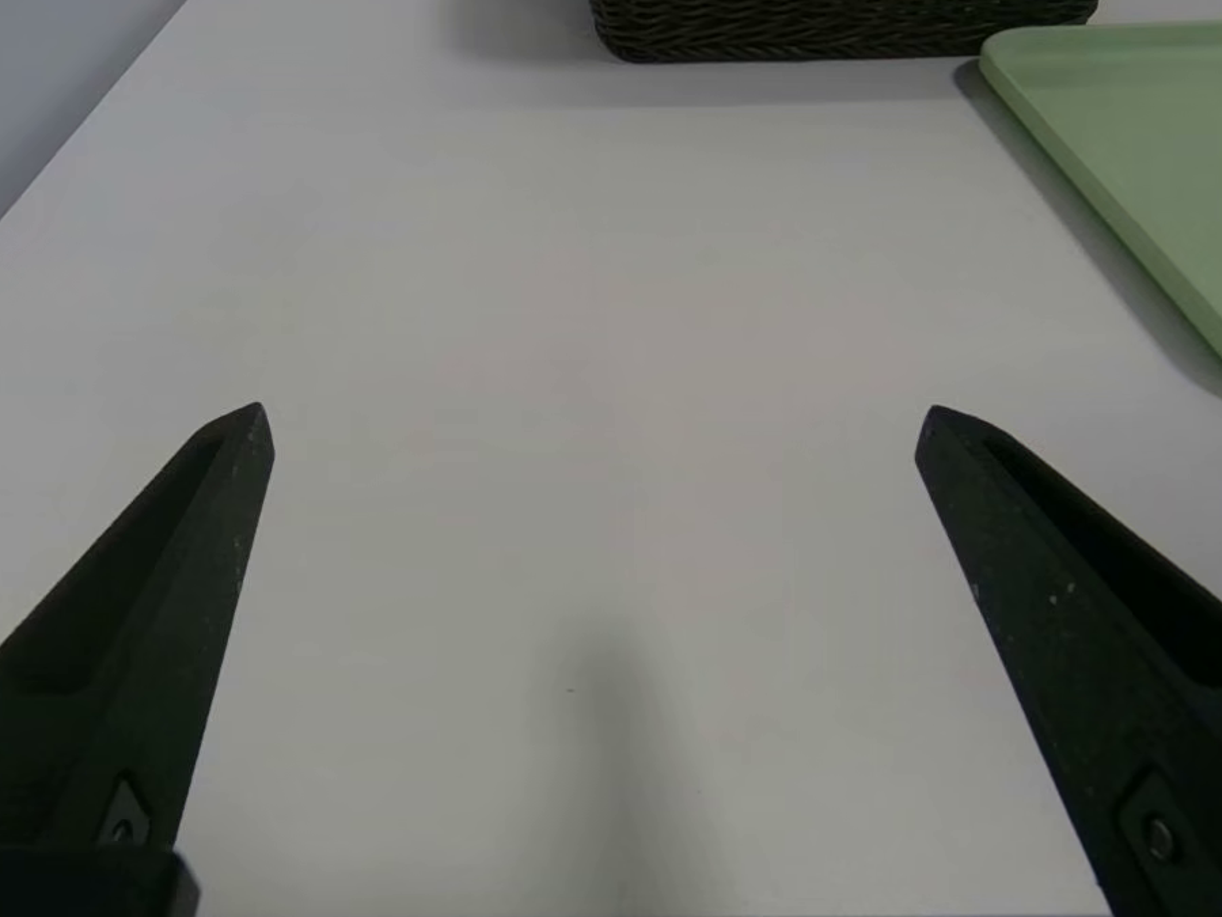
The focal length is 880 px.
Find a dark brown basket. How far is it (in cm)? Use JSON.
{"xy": [683, 10], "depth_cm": 41.2}
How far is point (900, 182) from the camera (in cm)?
34.3
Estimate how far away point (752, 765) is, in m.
0.179
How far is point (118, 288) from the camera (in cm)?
31.3
